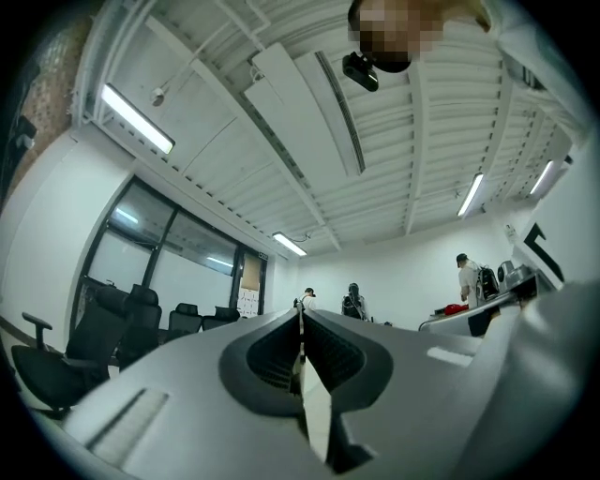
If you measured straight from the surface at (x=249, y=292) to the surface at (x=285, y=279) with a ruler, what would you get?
Roughly 1.20 metres in a straight line.
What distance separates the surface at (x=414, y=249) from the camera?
Approximately 3.04 metres.
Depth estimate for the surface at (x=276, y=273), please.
Roughly 3.77 metres from the viewpoint.
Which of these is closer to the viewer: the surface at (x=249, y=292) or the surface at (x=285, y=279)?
The surface at (x=249, y=292), I think.
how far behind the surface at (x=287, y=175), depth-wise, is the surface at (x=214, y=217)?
0.69 metres.
